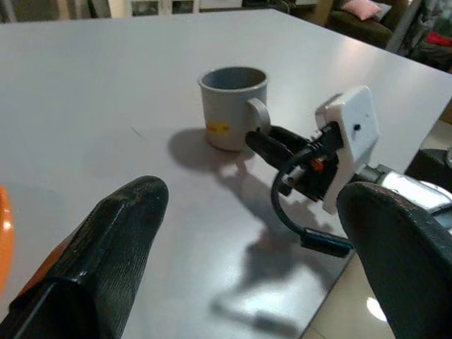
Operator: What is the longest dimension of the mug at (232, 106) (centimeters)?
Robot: 10.3
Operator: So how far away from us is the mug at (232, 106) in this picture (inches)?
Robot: 12.2
